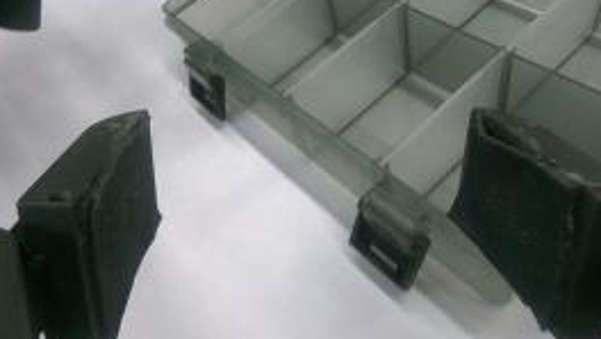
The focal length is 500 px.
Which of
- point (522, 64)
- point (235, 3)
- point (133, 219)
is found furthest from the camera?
point (235, 3)

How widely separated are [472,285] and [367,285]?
36mm

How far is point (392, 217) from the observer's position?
0.157m

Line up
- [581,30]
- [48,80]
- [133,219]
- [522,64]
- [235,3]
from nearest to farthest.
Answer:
[133,219] < [522,64] < [581,30] < [235,3] < [48,80]

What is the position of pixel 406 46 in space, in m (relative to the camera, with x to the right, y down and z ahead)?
(0.046, -0.054, 0.217)

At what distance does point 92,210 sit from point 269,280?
0.127 metres

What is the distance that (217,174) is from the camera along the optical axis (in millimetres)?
226

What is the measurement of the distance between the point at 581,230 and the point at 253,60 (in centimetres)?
18.1

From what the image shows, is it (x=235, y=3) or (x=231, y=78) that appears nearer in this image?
(x=231, y=78)

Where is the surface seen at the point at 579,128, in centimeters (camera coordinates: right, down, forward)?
(9.3, -1.4, 17.0)

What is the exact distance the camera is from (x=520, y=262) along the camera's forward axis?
0.083 m

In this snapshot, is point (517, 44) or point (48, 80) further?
point (48, 80)

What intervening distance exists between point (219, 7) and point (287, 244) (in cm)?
13.1

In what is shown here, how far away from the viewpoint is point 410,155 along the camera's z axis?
0.545 feet

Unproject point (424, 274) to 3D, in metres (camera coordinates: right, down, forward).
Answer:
(0.044, 0.037, 0.179)

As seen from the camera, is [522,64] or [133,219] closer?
[133,219]

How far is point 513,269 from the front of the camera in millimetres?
85

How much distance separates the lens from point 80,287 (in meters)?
0.072

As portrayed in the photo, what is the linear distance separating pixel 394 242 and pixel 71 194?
0.374 ft

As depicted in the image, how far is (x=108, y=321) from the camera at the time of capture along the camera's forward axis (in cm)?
7.7

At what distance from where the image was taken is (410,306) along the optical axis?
174 mm

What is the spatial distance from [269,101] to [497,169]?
0.395 feet

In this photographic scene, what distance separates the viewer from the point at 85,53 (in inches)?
12.01
